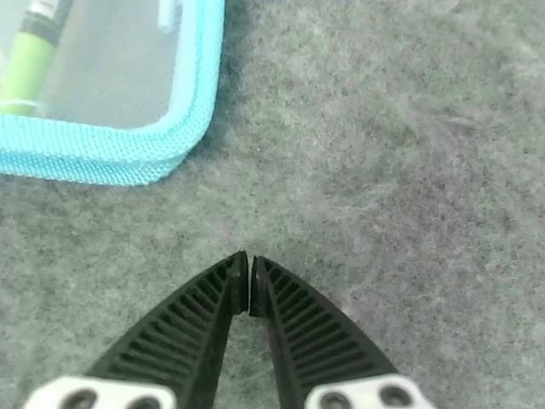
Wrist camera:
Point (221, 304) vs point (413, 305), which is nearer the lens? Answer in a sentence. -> Point (221, 304) is the nearer one.
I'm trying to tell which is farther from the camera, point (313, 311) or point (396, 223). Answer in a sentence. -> The farther one is point (396, 223).
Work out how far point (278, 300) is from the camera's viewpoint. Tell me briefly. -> About 4.2 inches from the camera.
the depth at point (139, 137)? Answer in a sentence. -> I'd estimate 4.4 inches.
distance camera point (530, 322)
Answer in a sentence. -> Its depth is about 5.9 inches.
